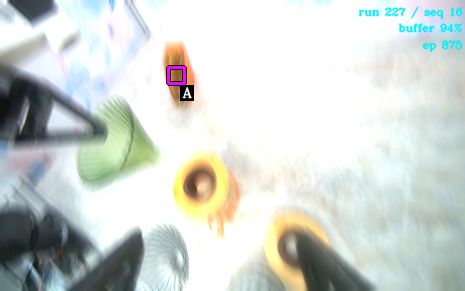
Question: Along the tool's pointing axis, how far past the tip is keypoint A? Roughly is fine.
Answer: around 0.43 metres

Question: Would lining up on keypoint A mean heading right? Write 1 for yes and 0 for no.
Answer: 0

